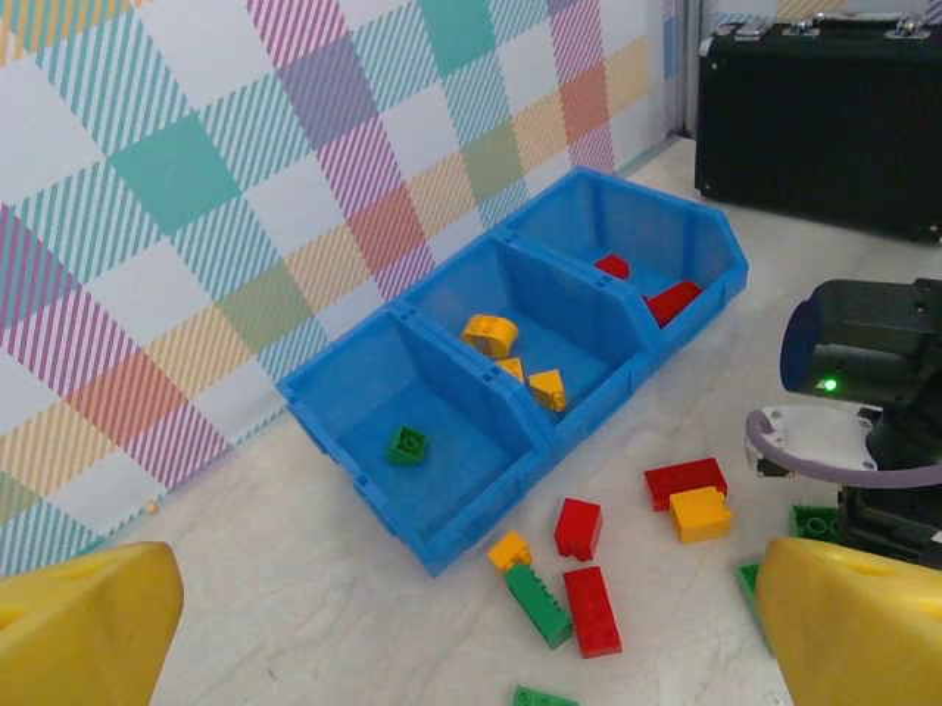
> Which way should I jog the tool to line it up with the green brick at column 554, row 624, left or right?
right
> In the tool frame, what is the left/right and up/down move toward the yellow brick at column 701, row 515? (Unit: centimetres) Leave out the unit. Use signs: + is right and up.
[+19.7, -25.5]
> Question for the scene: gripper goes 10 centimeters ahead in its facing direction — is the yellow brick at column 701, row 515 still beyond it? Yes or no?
Yes
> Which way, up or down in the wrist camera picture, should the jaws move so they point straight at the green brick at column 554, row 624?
down
